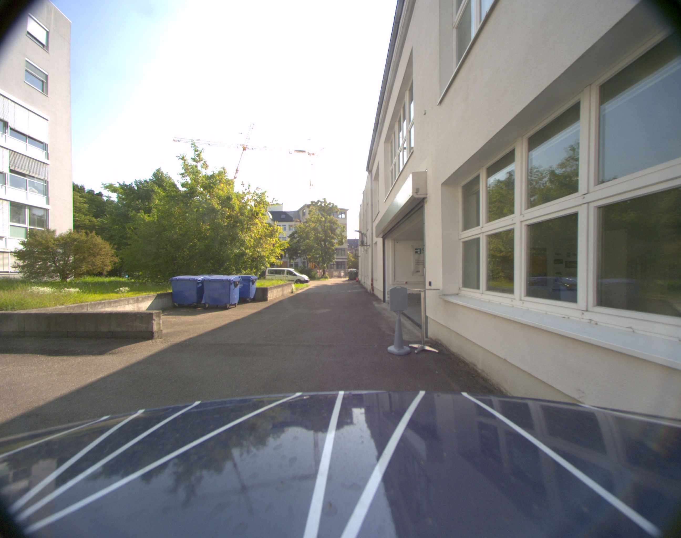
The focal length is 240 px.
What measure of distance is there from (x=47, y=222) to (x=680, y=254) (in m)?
29.3

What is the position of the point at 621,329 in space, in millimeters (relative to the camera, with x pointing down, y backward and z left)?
(447, -1850, -2166)

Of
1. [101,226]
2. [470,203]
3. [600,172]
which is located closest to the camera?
[600,172]

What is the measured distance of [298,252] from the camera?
43.4 m

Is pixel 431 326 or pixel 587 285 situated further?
pixel 431 326

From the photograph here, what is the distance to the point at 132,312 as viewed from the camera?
26.1 ft

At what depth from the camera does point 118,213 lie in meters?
24.5

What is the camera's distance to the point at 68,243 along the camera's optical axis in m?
13.5

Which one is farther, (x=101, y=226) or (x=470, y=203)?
(x=101, y=226)

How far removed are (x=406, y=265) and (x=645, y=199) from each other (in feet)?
32.8

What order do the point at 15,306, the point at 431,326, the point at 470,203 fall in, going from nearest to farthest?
1. the point at 470,203
2. the point at 431,326
3. the point at 15,306

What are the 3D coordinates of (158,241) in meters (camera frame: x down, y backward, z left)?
(-1.75, -13.59, 10.43)

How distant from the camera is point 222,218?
47.1ft

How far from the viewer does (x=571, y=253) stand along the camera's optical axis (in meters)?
5.20

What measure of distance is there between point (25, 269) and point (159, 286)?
6750 mm

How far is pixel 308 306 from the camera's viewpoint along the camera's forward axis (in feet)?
37.9

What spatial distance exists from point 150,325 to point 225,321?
10.1ft

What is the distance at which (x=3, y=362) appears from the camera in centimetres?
434

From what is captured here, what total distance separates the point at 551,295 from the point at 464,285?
2509 mm

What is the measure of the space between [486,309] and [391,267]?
806 centimetres

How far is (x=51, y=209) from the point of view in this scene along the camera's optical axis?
16457 millimetres

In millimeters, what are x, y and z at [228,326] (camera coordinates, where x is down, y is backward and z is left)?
(1689, -7311, 3451)

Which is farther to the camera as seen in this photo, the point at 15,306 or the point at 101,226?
the point at 101,226
